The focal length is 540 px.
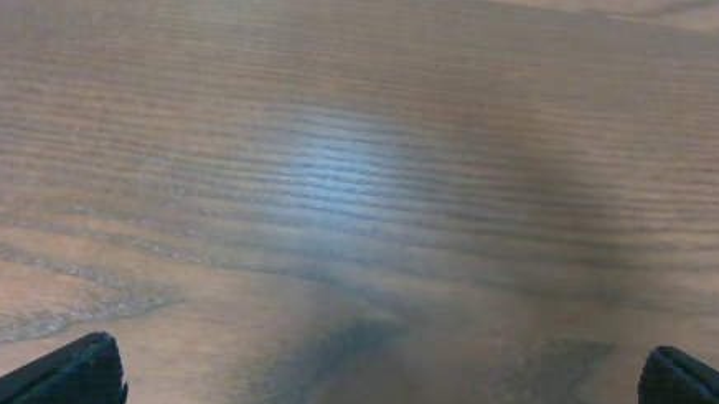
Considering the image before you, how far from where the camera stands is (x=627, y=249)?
0.699 feet

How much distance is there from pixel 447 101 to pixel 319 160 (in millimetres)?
67

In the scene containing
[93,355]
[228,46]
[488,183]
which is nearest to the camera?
[93,355]

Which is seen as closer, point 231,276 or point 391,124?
point 231,276

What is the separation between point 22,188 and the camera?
20.5 centimetres

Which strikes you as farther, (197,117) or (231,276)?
(197,117)

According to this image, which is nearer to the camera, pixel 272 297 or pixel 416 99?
pixel 272 297

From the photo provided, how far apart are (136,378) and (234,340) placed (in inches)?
1.29

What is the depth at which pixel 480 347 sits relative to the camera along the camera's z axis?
0.624 feet

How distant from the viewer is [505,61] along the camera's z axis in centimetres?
25.6

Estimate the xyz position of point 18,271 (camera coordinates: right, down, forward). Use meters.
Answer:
(-0.118, 0.024, 0.190)

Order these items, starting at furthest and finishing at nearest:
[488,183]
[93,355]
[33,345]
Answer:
[488,183] > [33,345] > [93,355]

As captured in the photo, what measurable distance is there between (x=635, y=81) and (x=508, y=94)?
6.8 cm

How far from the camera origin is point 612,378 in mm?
188

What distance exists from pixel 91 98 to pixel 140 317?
100mm

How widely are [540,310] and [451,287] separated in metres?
0.034

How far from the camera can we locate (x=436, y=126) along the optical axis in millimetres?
235

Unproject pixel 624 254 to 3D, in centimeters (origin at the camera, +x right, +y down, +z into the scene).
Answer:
(10.7, 2.1, 21.2)

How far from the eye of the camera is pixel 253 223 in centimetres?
20.6

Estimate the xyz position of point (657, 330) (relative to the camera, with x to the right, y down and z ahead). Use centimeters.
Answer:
(11.2, 4.8, 19.8)

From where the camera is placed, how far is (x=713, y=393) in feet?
0.245

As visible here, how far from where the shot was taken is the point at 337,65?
0.810 ft

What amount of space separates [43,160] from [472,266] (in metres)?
0.172
